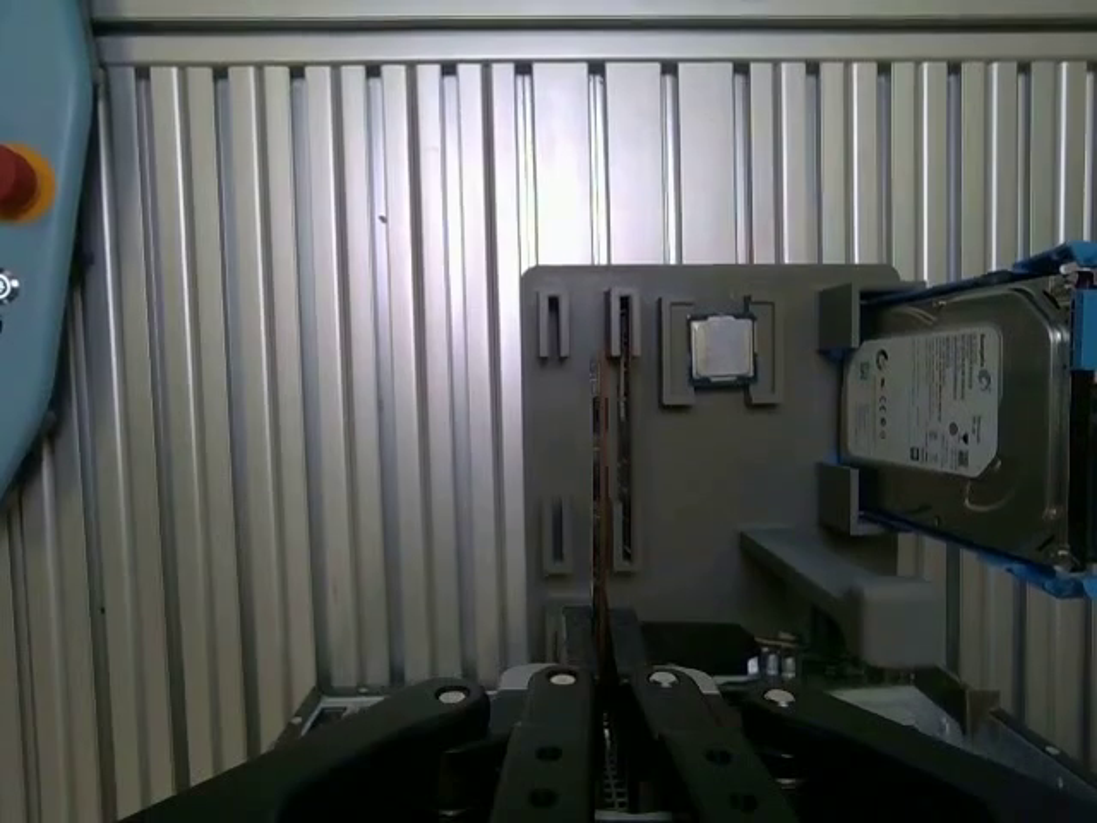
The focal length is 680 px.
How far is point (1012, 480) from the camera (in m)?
0.241
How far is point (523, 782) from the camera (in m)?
0.079
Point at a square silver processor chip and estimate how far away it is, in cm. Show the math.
Position in the image: (722, 338)
Endpoints: (721, 315), (723, 382)
Apparent size = sqrt((723 - 721)^2 + (382 - 315)^2) = 67 px
True size ≈ 3.4 cm
Distance from the camera = focal length * true size / apparent size = 680 * 3.4 / 67 = 34.5 cm
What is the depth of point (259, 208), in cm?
35.4
